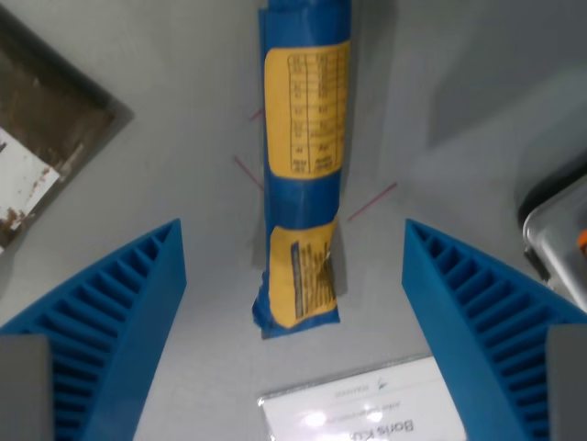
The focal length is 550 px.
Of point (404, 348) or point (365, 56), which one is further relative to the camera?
point (404, 348)

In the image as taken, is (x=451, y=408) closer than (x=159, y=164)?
No

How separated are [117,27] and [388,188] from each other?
13.4 centimetres

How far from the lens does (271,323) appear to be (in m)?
0.250

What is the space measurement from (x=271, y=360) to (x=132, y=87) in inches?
5.91

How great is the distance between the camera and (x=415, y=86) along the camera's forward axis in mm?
238

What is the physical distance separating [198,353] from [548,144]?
19.5cm

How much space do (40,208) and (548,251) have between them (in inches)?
9.00

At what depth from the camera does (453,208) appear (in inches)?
10.21

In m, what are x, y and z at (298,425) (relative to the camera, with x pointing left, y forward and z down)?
(-0.001, 0.305, 0.109)

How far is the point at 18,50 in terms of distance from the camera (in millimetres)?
226

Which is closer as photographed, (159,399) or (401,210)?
(401,210)

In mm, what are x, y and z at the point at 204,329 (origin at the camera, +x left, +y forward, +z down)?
(47, 282, 52)

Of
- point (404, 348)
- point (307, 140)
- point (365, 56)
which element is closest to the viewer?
point (307, 140)

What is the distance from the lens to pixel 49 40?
8.98 inches

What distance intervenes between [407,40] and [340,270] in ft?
0.358

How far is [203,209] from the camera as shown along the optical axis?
0.258 m

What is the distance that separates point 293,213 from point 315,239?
0.015m

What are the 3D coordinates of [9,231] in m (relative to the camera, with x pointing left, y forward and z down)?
(0.131, 0.257, 0.002)

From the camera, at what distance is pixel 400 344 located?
287 mm

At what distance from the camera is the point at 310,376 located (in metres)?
0.294

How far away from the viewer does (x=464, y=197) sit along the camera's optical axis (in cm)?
25.7

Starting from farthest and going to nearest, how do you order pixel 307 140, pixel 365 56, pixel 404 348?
pixel 404 348 → pixel 365 56 → pixel 307 140
